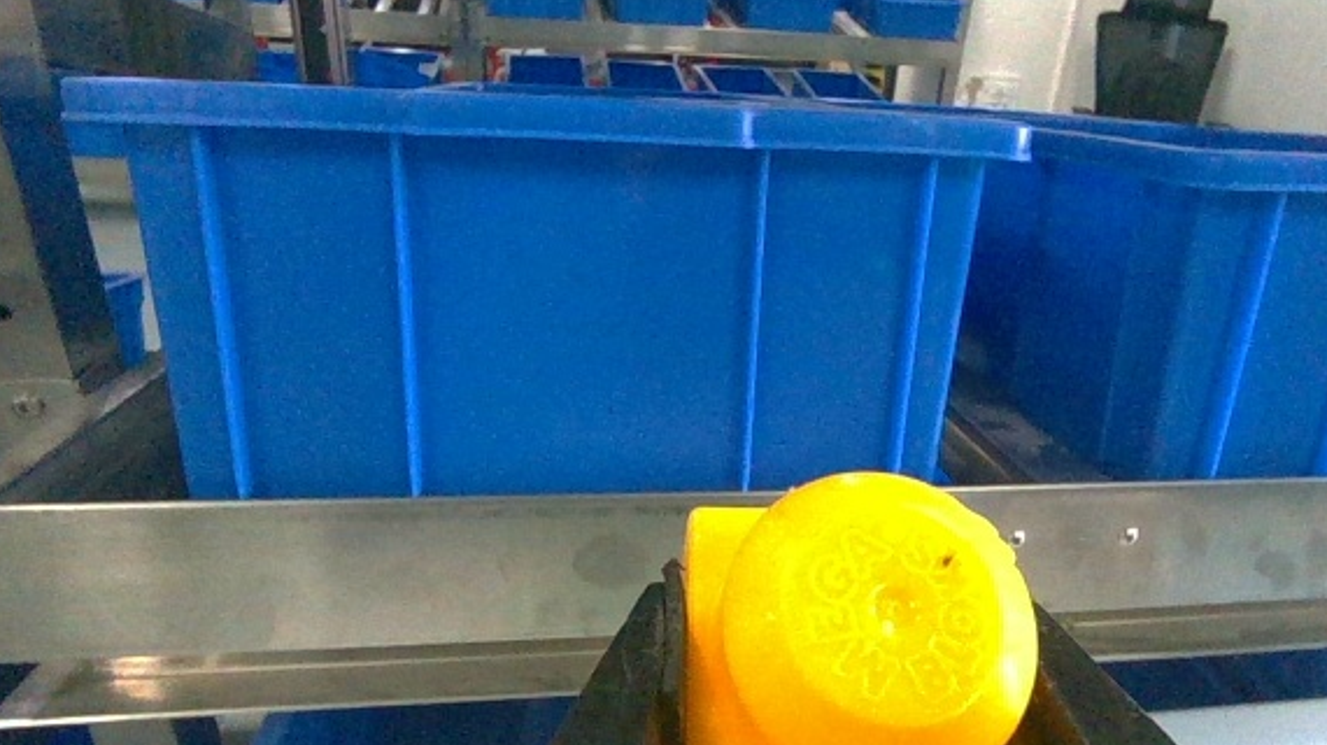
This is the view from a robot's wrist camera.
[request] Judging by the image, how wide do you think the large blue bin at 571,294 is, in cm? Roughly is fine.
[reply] 16
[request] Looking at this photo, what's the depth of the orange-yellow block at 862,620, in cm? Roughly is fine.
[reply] 7
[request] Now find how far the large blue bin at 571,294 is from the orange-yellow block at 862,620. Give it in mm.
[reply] 300
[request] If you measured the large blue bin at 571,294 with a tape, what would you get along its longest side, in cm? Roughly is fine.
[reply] 31
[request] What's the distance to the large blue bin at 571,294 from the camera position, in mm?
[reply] 357
